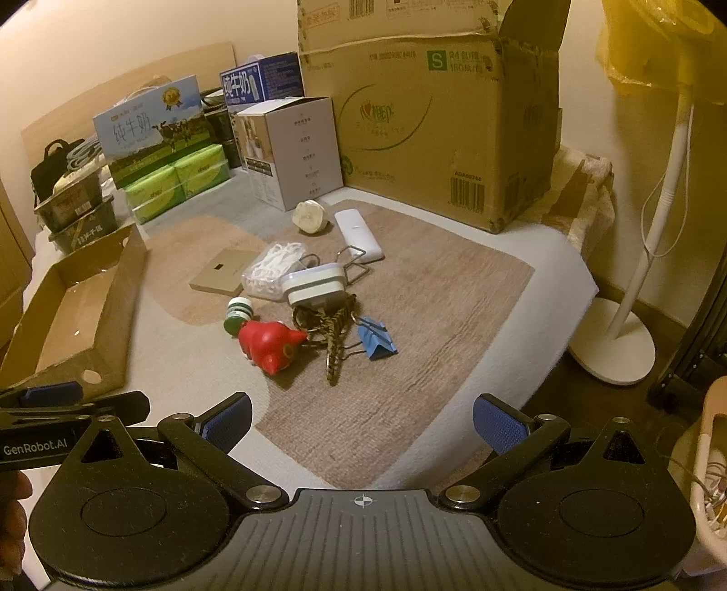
the red toy at pixel [268, 341] depth: 11.5 inches
depth to the large carton at pixel [431, 127]: 16.1 inches
lens-to-pixel [573, 539] distance: 1.5 inches
pixel [492, 345] range from camera: 12.2 inches
estimated depth of pixel [585, 142]: 27.9 inches
pixel [284, 550] depth from viewpoint: 1.7 inches
